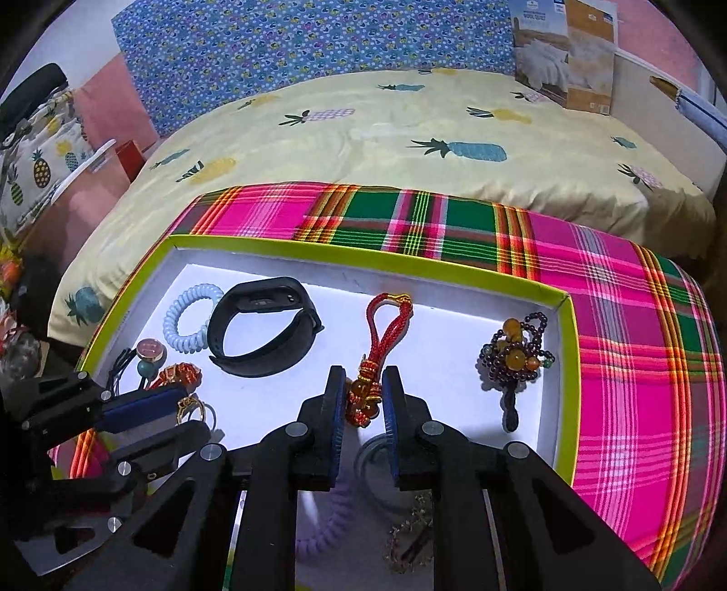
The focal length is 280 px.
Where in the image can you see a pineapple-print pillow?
[41,167]

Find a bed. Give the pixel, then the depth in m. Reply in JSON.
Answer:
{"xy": [409, 136], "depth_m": 0.460}

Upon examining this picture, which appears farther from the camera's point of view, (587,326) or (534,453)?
(587,326)

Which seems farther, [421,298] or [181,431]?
[421,298]

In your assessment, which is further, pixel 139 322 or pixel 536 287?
pixel 139 322

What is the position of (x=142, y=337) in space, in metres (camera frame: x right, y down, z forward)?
(-0.172, 0.025, 0.169)

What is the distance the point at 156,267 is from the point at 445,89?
0.959m

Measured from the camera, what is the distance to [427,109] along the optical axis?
0.566 meters

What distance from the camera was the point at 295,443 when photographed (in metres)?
0.072

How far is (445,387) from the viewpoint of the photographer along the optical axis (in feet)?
0.410

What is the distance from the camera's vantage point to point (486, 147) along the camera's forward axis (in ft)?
1.344

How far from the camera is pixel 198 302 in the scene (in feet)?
0.578

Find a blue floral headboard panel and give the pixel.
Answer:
(296,41)

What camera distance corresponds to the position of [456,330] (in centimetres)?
14.0

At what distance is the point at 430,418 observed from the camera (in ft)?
0.283

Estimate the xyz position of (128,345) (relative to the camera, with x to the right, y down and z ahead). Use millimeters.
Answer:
(-183, 32, 161)

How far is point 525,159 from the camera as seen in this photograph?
14.87 inches

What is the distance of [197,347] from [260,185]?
18.2 centimetres

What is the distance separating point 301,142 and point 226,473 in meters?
0.592

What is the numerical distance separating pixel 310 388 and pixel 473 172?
0.376 m
